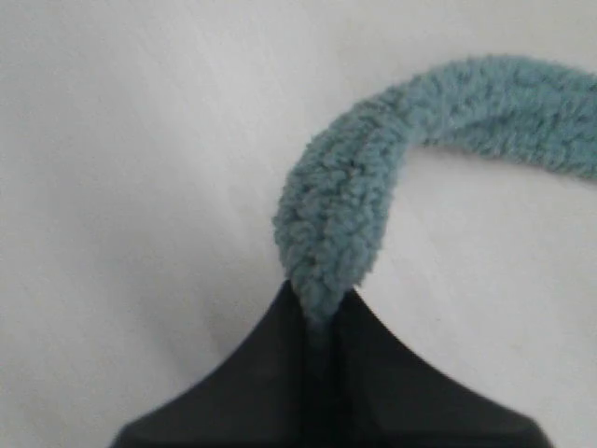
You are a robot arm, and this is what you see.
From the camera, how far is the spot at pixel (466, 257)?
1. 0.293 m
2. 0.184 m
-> 2
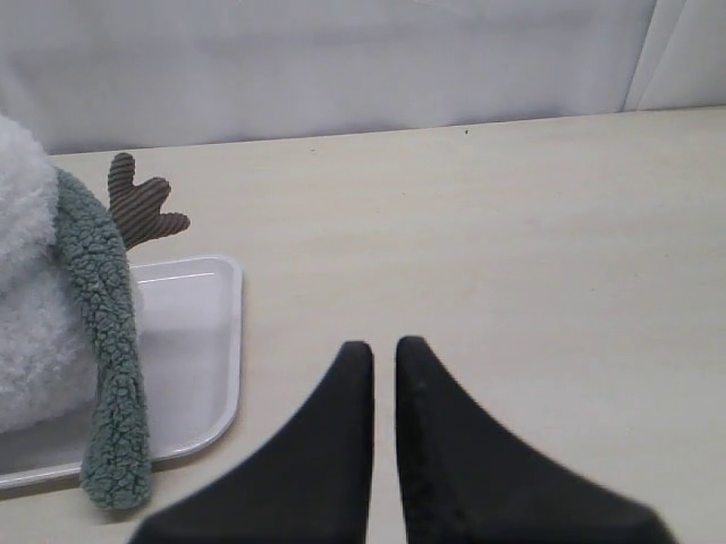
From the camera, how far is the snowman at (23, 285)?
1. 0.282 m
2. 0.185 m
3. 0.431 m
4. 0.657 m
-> 1
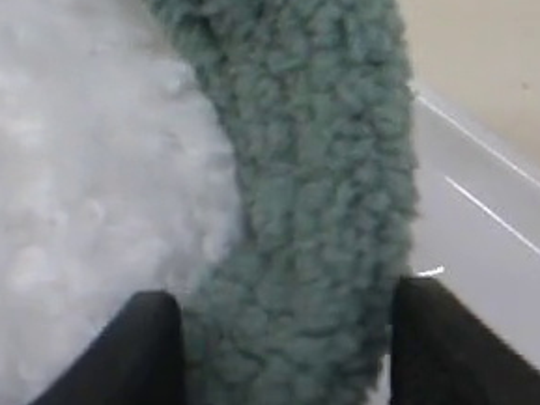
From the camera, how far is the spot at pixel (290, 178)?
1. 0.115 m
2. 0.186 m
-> 1
